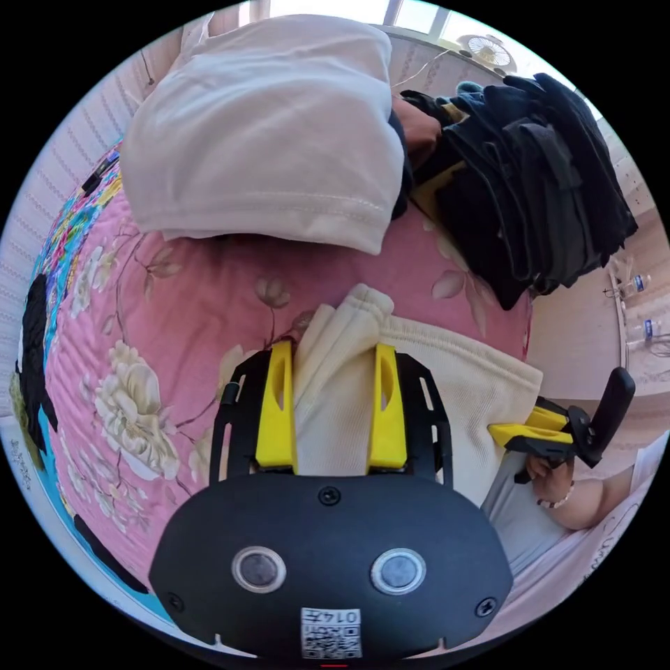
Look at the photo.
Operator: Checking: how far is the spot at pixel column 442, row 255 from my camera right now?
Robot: 191mm.
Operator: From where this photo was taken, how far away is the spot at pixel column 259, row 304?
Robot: 166mm.
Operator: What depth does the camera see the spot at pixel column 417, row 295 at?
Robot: 180mm.
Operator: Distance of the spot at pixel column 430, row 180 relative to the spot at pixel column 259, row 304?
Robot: 236mm.
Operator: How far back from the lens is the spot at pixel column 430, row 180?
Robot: 167mm.
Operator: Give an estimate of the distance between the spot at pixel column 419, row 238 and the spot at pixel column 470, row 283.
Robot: 78mm.
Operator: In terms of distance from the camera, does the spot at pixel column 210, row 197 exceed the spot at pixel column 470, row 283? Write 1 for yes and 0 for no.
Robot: 0
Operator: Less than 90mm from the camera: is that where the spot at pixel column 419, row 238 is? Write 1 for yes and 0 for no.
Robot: 0
